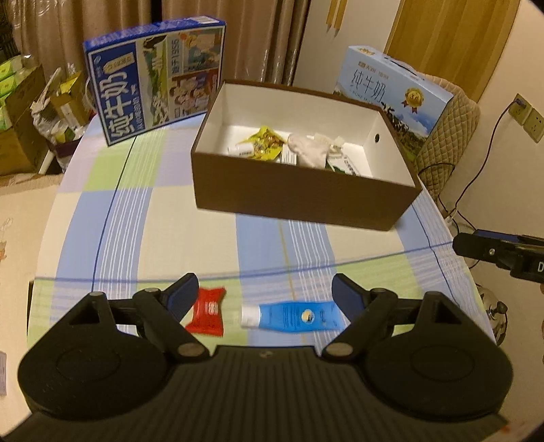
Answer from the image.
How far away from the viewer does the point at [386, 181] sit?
327 millimetres
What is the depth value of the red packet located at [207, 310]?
290 millimetres
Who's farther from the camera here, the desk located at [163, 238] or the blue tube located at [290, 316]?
The desk
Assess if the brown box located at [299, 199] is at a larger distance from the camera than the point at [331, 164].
No
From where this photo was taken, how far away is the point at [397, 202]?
360 millimetres
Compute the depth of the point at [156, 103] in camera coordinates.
457 millimetres
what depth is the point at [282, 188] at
352 millimetres
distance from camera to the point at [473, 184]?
747 millimetres
